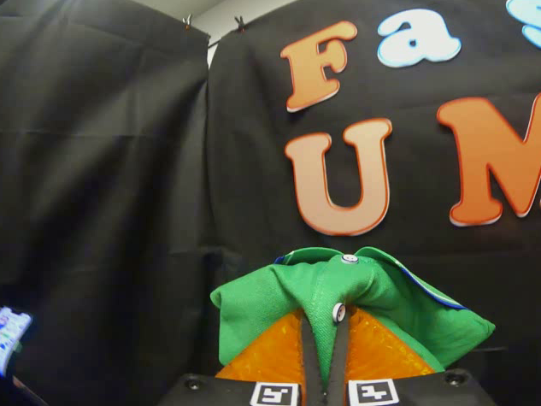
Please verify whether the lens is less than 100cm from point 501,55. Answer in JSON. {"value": true}
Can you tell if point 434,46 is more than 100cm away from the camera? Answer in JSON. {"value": false}
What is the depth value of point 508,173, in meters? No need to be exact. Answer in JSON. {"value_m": 0.43}
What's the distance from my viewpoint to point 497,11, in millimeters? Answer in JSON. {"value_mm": 383}
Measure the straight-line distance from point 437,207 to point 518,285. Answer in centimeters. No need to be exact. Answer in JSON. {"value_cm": 31}
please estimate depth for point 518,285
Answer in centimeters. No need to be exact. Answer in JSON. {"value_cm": 40}
